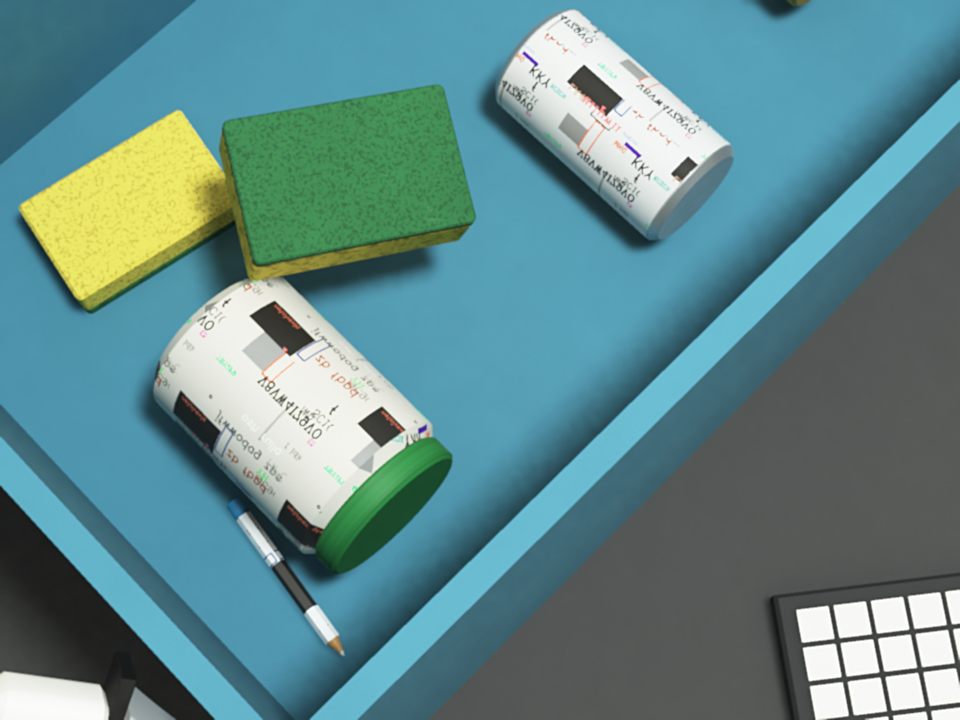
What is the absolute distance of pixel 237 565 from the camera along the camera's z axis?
805mm

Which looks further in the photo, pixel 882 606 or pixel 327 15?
pixel 327 15

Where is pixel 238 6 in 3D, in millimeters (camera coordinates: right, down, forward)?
(-140, -205, 902)

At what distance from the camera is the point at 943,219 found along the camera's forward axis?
861 mm

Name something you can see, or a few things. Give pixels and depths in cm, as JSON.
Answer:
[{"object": "can", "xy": [613, 123], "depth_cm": 80.7}, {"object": "sponge", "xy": [345, 181], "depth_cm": 74.7}]

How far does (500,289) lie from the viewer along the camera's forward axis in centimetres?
84.8

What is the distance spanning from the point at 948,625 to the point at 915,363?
143 mm

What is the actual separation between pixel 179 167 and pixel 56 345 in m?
0.117

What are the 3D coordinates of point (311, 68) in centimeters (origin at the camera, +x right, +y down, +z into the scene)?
(-9.6, -16.7, 88.9)

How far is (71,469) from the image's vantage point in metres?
0.821

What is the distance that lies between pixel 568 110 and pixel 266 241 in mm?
184

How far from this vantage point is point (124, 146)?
84.8 cm

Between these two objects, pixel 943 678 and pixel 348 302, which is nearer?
pixel 943 678

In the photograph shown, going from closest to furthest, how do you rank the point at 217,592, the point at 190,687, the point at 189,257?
the point at 190,687 → the point at 217,592 → the point at 189,257

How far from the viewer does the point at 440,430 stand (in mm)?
825

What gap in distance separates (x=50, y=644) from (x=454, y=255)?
295 millimetres

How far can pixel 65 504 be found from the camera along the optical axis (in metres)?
0.604

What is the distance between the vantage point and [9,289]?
2.793 feet
